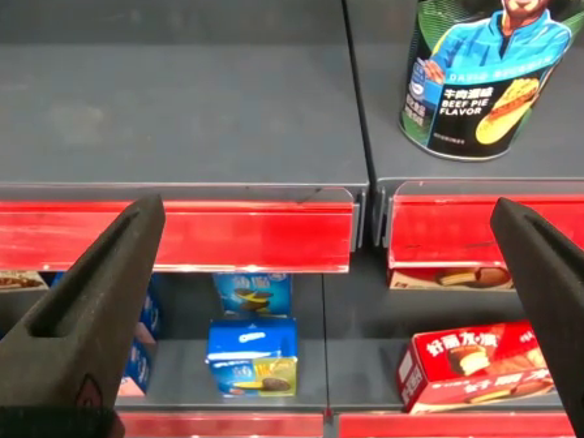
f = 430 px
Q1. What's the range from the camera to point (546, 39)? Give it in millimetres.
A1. 183 millimetres.

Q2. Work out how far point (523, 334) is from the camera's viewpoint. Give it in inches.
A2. 18.8 inches.

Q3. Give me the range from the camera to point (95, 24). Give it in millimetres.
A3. 327 millimetres.

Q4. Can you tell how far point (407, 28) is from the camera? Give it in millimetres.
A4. 317 millimetres.

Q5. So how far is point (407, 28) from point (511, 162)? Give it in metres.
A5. 0.145 metres.

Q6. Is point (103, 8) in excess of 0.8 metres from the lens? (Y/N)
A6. N.

